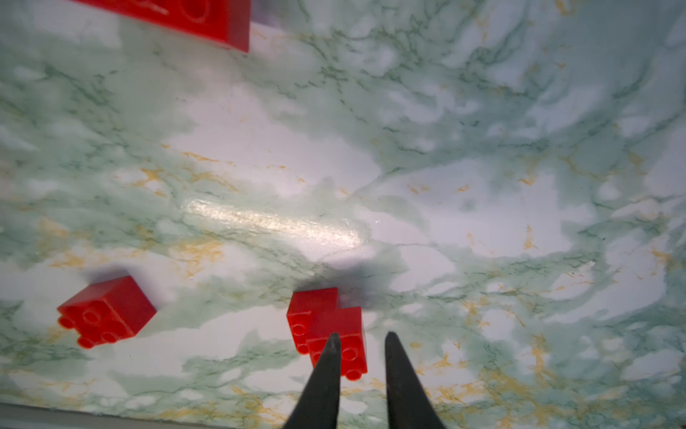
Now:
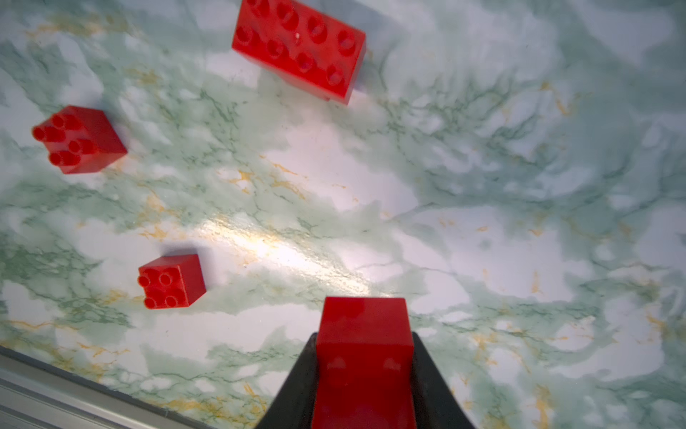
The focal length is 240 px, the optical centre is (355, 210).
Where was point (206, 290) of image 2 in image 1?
[155, 310]
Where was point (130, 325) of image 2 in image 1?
[87, 357]
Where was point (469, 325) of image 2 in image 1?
[457, 293]
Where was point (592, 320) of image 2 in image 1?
[591, 265]
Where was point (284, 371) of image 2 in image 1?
[269, 369]
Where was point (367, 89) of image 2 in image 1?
[280, 21]
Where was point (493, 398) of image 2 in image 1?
[488, 354]
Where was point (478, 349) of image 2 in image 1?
[469, 314]
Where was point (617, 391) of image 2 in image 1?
[614, 326]
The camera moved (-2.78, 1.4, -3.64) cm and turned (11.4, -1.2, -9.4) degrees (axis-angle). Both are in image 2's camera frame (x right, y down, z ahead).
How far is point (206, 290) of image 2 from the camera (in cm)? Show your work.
Same point in image 1: (155, 310)
Lens distortion: small
With the camera's turn undone = (155, 310) rotated by (-11.4, 1.2, 9.4) degrees = (126, 331)
Shift in x = 126 - 206 = -80 px
Pixels from centre = 126 - 355 = -229 px
Depth = (focal length * move right - pixels from centre * move ahead) / shift = (240 * (-2.78) - (-229) * (-3.64)) / (-80) = (-667.2 - 833.56) / (-80) = -1500.76 / (-80) = 18.8 cm
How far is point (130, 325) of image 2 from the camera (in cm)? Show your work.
Same point in image 1: (87, 357)
Lens distortion: small, but non-square pixels can throw off triangulation
Depth ~ 20.4 cm
